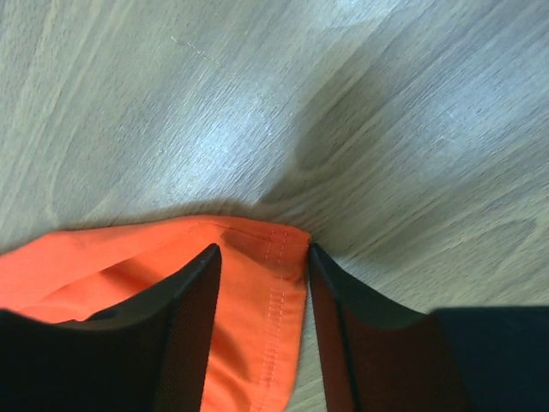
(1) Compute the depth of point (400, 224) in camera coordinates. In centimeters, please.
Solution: 13.6
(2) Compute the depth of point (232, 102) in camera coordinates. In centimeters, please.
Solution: 13.2
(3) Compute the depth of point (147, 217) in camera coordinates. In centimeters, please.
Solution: 16.5
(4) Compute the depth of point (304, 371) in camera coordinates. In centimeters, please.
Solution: 18.3
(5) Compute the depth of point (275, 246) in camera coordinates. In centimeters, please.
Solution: 14.9
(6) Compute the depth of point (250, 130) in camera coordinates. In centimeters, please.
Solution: 13.5
